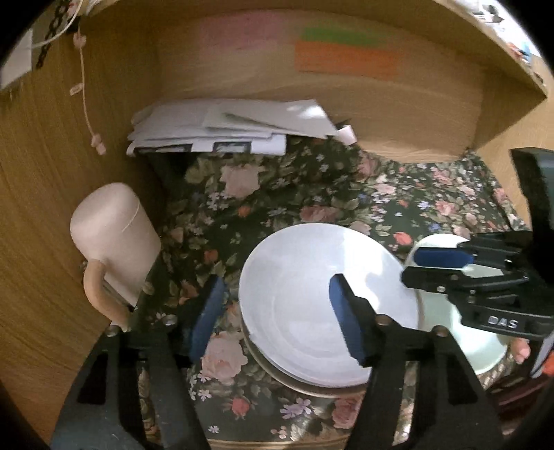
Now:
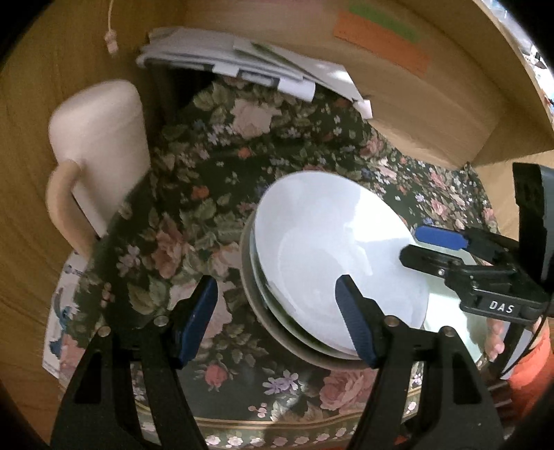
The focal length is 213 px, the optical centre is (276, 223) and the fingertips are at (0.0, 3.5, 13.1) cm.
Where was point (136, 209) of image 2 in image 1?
[157, 284]
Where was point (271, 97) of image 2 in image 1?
[251, 158]
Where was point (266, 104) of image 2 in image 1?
[249, 164]
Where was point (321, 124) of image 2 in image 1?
[306, 166]
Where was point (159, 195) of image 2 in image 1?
[174, 267]
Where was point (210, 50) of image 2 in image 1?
[185, 128]
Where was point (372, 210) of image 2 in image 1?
[357, 245]
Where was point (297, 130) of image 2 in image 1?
[285, 179]
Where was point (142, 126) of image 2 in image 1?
[144, 218]
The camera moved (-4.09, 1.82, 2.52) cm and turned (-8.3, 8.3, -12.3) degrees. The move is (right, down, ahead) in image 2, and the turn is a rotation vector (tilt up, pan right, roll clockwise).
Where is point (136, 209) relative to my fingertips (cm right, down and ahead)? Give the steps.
In image 1: (157, 284)
Lens distortion: too large to triangulate
Estimated depth ~ 14.2 cm
Right of the camera ~ -11.1 cm
Down from the camera ~ -1.1 cm
Offset = (right, down, depth) - fingertips = (-11.1, -1.1, 14.2) - (0.0, 3.5, 13.1) = (-11.1, -4.6, 1.1) cm
If I closed now, would that point be between the fingertips? no
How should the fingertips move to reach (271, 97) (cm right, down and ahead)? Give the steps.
In image 1: (251, 158)
Lens distortion: large, but it has little effect on this depth
With the camera's turn undone = (251, 158) rotated by (8.3, -8.3, 12.3) degrees = (236, 113)
Shift in x = 236 - 271 = -35 px
Pixels from centre = 236 - 276 = -40 px
Depth = (focal length * move right - pixels from centre * move ahead) / shift = (213 * (-4.09) - (-40) * 2.52) / (-35) = (-871.17 - (-100.8)) / (-35) = -770.37 / (-35) = 22.0 cm
Right of the camera ~ -0.7 cm
Down from the camera ~ -14.8 cm
Offset = (right, down, depth) - fingertips = (-0.7, -14.8, 22.0) - (0.0, 3.5, 13.1) = (-0.7, -18.3, 8.9) cm
If I closed now, would that point be between the fingertips? no
